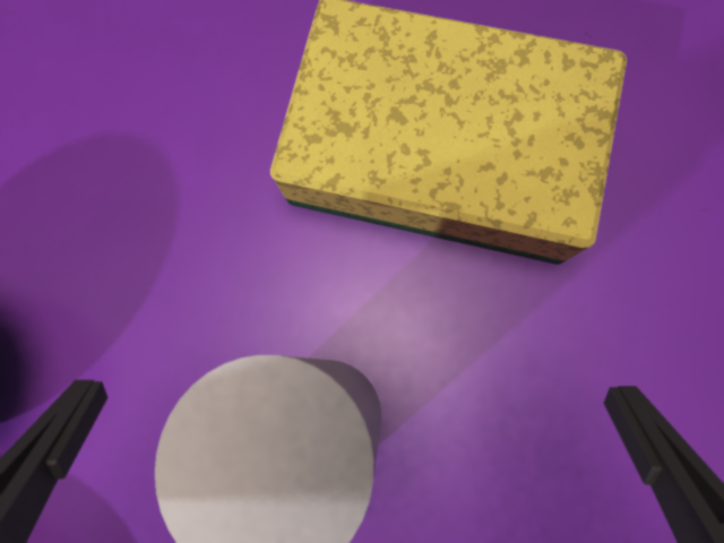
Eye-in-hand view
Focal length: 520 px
Compared with the cylinder at column 269, row 453, the sponge at column 451, row 130 is farther from the lens by 6.9 centimeters.
In this image, the depth of the point at column 662, row 264 is roughly 17.0 centimeters.
Measured from the camera, the point at column 255, row 167 is 18.3 centimeters away.
